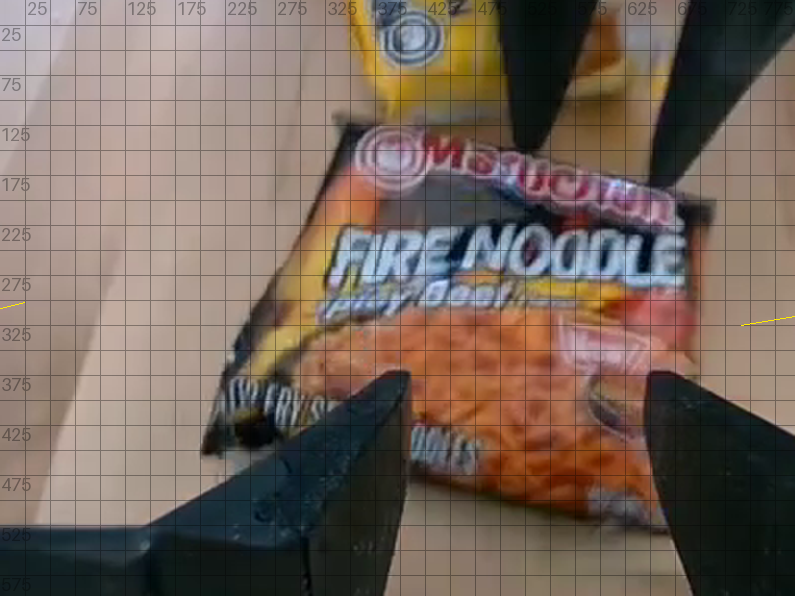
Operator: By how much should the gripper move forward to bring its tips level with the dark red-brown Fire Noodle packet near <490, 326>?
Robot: 2.7 in
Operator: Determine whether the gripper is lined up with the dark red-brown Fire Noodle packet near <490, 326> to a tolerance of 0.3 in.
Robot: No
